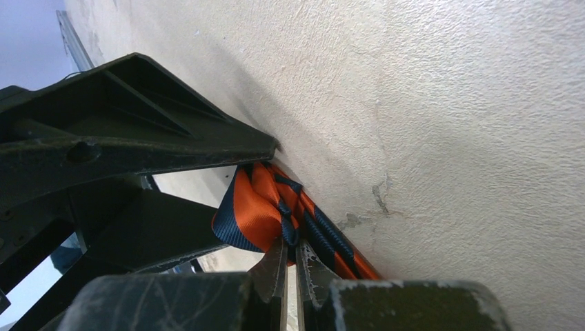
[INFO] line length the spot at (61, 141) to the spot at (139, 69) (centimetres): 5.9
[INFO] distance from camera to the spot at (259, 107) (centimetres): 15.7
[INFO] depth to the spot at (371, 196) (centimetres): 11.6
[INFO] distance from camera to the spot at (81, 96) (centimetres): 11.8
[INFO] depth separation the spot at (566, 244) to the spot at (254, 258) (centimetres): 14.4
